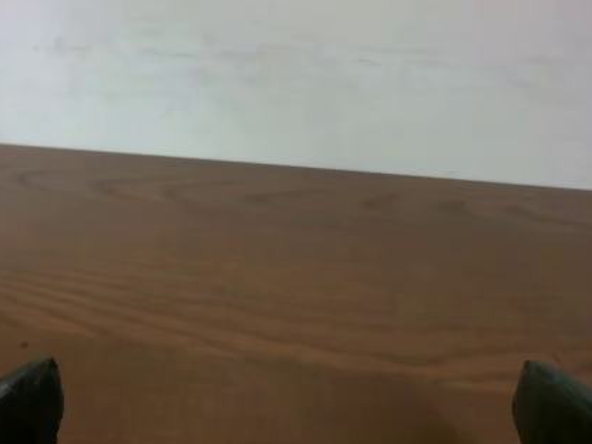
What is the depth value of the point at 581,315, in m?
0.372 meters
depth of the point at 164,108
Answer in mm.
603 millimeters
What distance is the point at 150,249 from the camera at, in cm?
44.6 centimeters
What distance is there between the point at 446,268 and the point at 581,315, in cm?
11.1 centimeters
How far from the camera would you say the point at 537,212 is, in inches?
20.5 inches
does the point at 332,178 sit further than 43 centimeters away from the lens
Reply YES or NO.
YES
